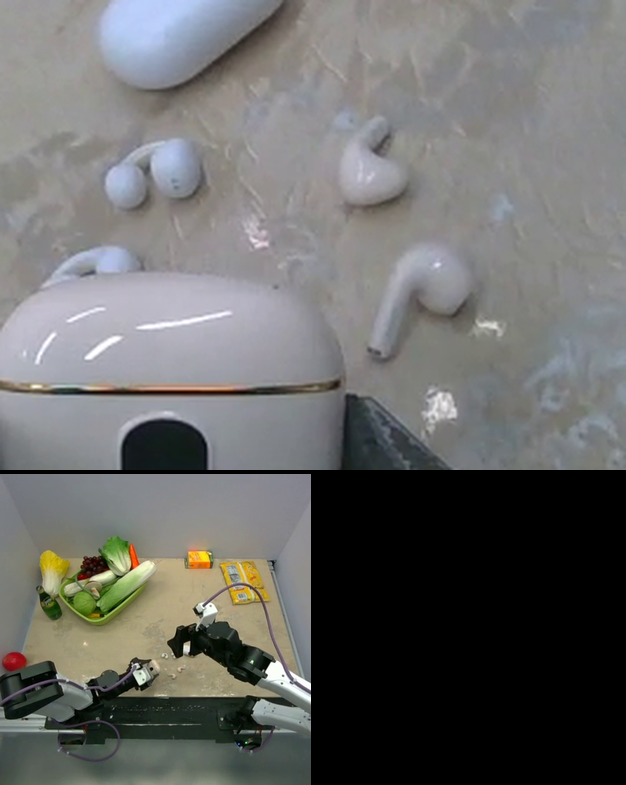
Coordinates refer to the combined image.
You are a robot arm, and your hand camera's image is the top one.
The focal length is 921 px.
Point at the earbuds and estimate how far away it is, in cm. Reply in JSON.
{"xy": [415, 287], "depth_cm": 22.0}
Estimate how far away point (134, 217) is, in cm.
26.5
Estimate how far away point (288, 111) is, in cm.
27.1
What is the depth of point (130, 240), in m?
0.261
